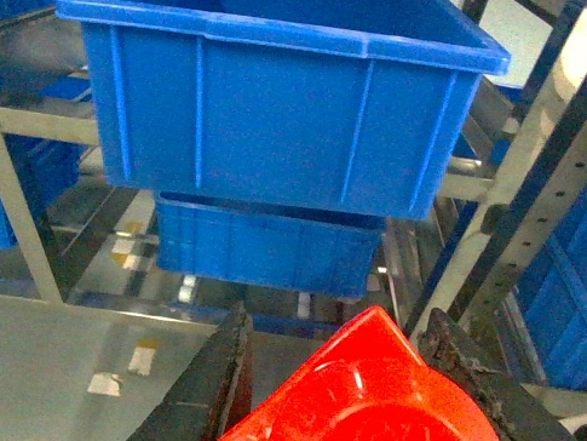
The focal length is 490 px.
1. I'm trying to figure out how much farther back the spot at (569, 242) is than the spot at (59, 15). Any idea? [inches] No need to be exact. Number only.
16
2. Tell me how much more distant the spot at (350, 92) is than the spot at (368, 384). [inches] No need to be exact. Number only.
13
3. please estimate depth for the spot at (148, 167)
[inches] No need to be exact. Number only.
18
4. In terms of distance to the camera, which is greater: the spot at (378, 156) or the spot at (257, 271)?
spot at (257, 271)
